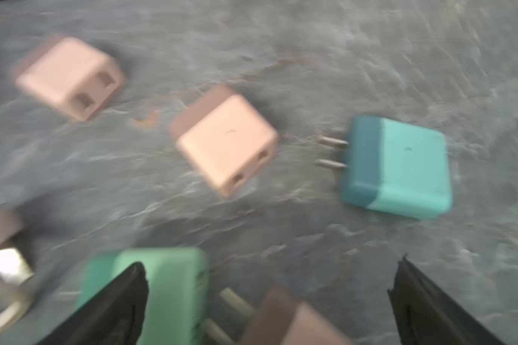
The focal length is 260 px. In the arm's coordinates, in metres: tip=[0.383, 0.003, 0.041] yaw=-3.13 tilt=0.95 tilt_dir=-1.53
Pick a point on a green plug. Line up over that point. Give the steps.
Green plug: at (170, 302)
Where the gripper would land: (270, 281)
Offset right in the picture ≈ -0.040 m
Offset up in the picture ≈ -0.008 m
Picture right, in the arm's axes = (cos(yaw), sin(yaw)) = (cos(-3.13), sin(-3.13)) = (-1.000, -0.012)
Picture up, in the arm's axes = (-sin(yaw), cos(yaw)) = (0.012, -1.000)
Move = offset right × picture right + offset up × picture up = -0.040 × (-1.000, -0.012) + (-0.008) × (0.012, -1.000) = (0.040, 0.008) m
Goal = tip + move = (0.383, 0.003) + (0.040, 0.008) = (0.423, 0.011) m
Length of the move = √(0.040² + 0.008²) = 0.041 m
Already lined up (within 0.02 m)? 0.041 ≥ 0.02, so no
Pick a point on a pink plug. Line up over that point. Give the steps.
Pink plug: at (227, 141)
Where the gripper would land: (270, 281)
Offset right in the picture ≈ -0.022 m
Offset up in the picture ≈ 0.061 m
Picture right, in the arm's axes = (cos(yaw), sin(yaw)) = (cos(-3.13), sin(-3.13)) = (-1.000, -0.012)
Picture up, in the arm's axes = (-sin(yaw), cos(yaw)) = (0.012, -1.000)
Move = offset right × picture right + offset up × picture up = -0.022 × (-1.000, -0.012) + 0.061 × (0.012, -1.000) = (0.023, -0.061) m
Goal = tip + move = (0.383, 0.003) + (0.023, -0.061) = (0.406, -0.058) m
Length of the move = √(0.023² + (-0.061)²) = 0.065 m
Already lined up (within 0.02 m)? 0.065 ≥ 0.02, so no
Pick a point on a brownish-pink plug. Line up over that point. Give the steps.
Brownish-pink plug: at (296, 334)
Where the gripper would land: (270, 281)
Offset right in the picture ≈ 0.011 m
Offset up in the picture ≈ -0.016 m
Picture right, in the arm's axes = (cos(yaw), sin(yaw)) = (cos(-3.13), sin(-3.13)) = (-1.000, -0.012)
Picture up, in the arm's axes = (-sin(yaw), cos(yaw)) = (0.012, -1.000)
Move = offset right × picture right + offset up × picture up = 0.011 × (-1.000, -0.012) + (-0.016) × (0.012, -1.000) = (-0.011, 0.016) m
Goal = tip + move = (0.383, 0.003) + (-0.011, 0.016) = (0.372, 0.019) m
Length of the move = √((-0.011)² + 0.016²) = 0.019 m
Already lined up (within 0.02 m)? 0.019 < 0.02, so yes
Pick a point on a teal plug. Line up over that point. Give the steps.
Teal plug: at (399, 169)
Where the gripper would land: (270, 281)
Offset right in the picture ≈ 0.065 m
Offset up in the picture ≈ 0.046 m
Picture right, in the arm's axes = (cos(yaw), sin(yaw)) = (cos(-3.13), sin(-3.13)) = (-1.000, -0.012)
Picture up, in the arm's axes = (-sin(yaw), cos(yaw)) = (0.012, -1.000)
Move = offset right × picture right + offset up × picture up = 0.065 × (-1.000, -0.012) + 0.046 × (0.012, -1.000) = (-0.064, -0.047) m
Goal = tip + move = (0.383, 0.003) + (-0.064, -0.047) = (0.319, -0.044) m
Length of the move = √((-0.064)² + (-0.047)²) = 0.079 m
Already lined up (within 0.02 m)? 0.079 ≥ 0.02, so no
